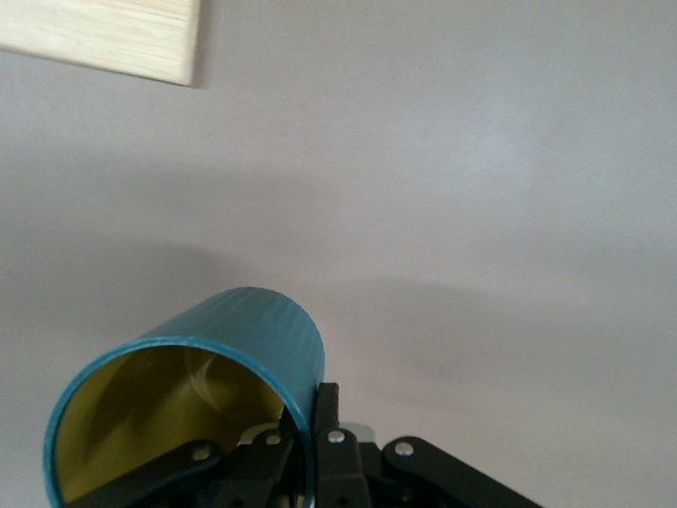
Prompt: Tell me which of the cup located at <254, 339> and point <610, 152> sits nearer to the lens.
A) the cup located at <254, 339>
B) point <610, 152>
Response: A)

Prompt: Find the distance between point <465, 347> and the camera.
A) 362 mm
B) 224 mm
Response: A)

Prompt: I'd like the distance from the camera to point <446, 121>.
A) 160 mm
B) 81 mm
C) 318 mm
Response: C)

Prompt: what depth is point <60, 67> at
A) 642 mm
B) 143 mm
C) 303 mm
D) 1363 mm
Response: C)

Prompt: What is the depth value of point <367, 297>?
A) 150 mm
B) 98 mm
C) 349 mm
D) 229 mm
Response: C)

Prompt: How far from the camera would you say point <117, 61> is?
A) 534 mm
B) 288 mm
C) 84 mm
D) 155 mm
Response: B)

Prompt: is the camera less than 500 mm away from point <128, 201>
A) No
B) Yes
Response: B)

